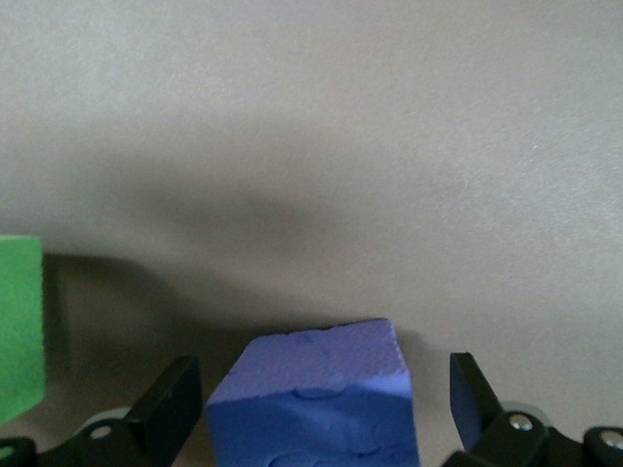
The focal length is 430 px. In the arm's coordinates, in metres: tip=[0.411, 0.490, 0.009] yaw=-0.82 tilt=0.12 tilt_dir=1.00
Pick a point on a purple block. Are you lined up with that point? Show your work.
Purple block: at (320, 407)
Where the gripper would land: (326, 359)
Offset right in the picture ≈ 0.002 m
Offset up in the picture ≈ 0.004 m
Picture right, in the arm's axes = (cos(yaw), sin(yaw)) = (cos(-0.82), sin(-0.82)) = (0.682, -0.731)
Picture up, in the arm's axes = (-sin(yaw), cos(yaw)) = (0.731, 0.682)
Move = offset right × picture right + offset up × picture up = 0.002 × (0.682, -0.731) + 0.004 × (0.731, 0.682) = (0.004, 0.001) m
Target = tip + move = (0.411, 0.490) + (0.004, 0.001) = (0.415, 0.491) m
Distance to move = √(0.004² + 0.001²) = 0.004 m
Lined up (within 0.02 m)? 0.004 < 0.02, so yes
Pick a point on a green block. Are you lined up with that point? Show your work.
Green block: at (20, 336)
Where the gripper would land: (326, 359)
Offset right in the picture ≈ -0.107 m
Offset up in the picture ≈ 0.015 m
Picture right, in the arm's axes = (cos(yaw), sin(yaw)) = (cos(-0.82), sin(-0.82)) = (0.682, -0.731)
Picture up, in the arm's axes = (-sin(yaw), cos(yaw)) = (0.731, 0.682)
Move = offset right × picture right + offset up × picture up = -0.107 × (0.682, -0.731) + 0.015 × (0.731, 0.682) = (-0.062, 0.088) m
Target = tip + move = (0.411, 0.490) + (-0.062, 0.088) = (0.349, 0.578) m
Distance to move = √((-0.062)² + 0.088²) = 0.108 m
Lined up (within 0.02 m)? 0.108 ≥ 0.02, so no
